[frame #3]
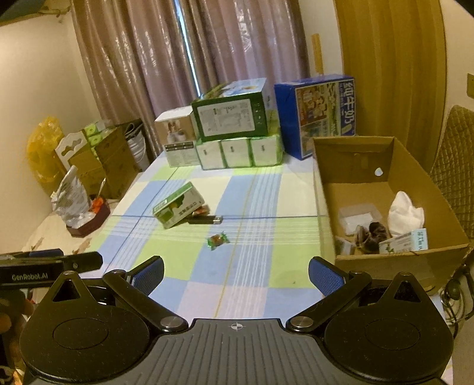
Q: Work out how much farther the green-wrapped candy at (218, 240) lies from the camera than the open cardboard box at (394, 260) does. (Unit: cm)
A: 24.3 centimeters
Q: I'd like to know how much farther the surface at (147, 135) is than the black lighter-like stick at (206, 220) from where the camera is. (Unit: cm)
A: 118.3 centimeters
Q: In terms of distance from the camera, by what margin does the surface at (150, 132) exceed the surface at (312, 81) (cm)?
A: 115.7 centimeters
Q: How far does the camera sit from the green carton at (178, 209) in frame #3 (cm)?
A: 50.6 centimeters
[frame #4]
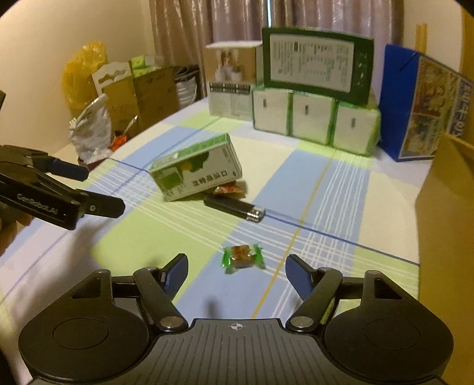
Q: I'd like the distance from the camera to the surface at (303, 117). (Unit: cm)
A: 38.6 centimeters
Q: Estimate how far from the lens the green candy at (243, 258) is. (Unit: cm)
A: 22.0 centimeters
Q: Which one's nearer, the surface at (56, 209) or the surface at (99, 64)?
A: the surface at (56, 209)
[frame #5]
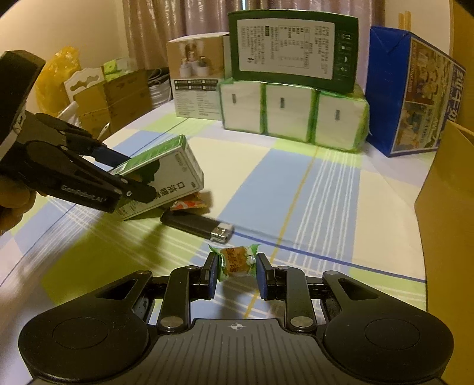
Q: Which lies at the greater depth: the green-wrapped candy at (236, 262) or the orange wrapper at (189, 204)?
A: the orange wrapper
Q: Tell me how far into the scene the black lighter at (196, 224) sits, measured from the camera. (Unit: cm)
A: 22.9 centimeters
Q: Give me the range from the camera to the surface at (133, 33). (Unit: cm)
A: 122.8 centimeters
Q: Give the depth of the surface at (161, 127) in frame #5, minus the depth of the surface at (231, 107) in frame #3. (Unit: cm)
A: -12.5 centimeters
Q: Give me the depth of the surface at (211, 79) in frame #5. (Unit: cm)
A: 37.9 centimeters
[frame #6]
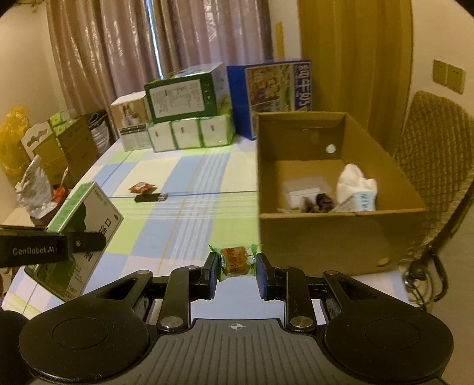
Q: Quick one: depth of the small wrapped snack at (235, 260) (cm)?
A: 14.1 centimeters
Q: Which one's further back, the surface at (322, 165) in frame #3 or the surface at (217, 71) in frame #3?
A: the surface at (217, 71) in frame #3
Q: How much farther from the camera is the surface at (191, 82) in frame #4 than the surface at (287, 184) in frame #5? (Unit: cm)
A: 106.8 centimeters
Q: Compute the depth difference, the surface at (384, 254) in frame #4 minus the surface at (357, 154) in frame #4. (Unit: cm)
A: -15.7 centimeters
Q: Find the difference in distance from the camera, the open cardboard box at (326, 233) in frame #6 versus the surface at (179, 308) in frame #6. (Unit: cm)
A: 16.5 centimeters
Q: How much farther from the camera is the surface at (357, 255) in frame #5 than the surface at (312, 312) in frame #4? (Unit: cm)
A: 13.0 centimeters
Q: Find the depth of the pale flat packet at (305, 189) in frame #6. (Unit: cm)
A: 43.2 centimeters
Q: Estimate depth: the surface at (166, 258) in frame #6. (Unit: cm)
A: 35.5 centimeters
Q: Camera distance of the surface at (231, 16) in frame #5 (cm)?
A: 25.7 centimeters
